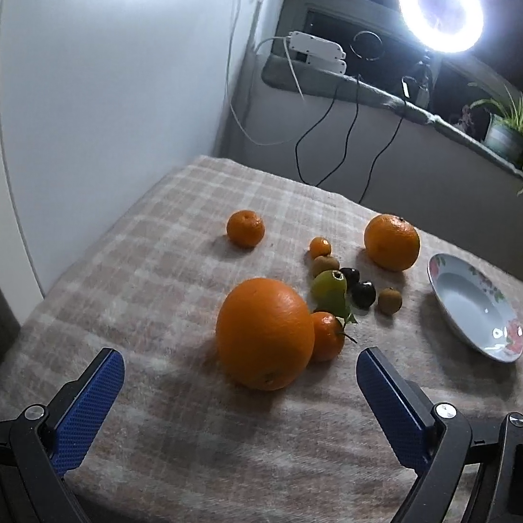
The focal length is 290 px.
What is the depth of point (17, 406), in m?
0.138
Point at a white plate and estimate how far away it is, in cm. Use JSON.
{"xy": [477, 308], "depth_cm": 30.2}
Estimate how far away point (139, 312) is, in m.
0.216
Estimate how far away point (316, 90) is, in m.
0.568
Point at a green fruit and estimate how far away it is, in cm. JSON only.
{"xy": [332, 280], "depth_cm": 25.4}
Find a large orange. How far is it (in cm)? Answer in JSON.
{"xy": [264, 328], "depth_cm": 16.0}
